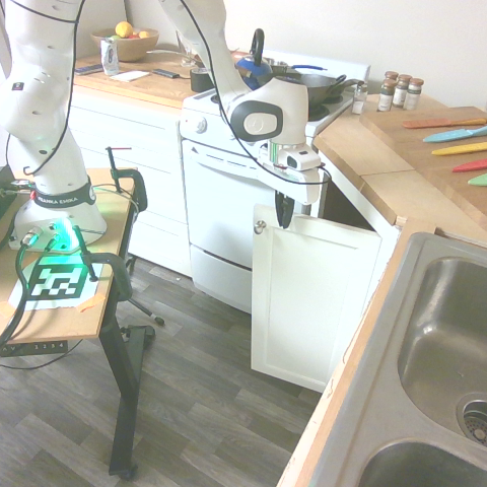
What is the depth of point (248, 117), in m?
0.81
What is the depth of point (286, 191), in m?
0.94
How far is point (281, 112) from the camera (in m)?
0.82
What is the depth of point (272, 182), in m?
0.97
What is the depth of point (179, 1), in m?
0.68
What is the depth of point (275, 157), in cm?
89.6
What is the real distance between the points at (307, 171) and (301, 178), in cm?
2.0
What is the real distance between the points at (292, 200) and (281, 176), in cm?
6.7
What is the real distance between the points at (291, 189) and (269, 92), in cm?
21.6
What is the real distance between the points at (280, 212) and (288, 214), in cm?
2.1
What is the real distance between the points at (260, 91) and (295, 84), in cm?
7.4
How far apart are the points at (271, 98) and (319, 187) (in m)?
0.21
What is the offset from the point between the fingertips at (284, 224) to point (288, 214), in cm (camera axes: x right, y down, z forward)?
0.9, -2.4, -2.7
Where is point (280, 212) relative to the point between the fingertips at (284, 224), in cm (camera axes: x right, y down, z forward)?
-1.1, -2.9, -2.1
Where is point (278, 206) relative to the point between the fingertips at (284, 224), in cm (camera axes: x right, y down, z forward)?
-1.6, -4.4, -2.2
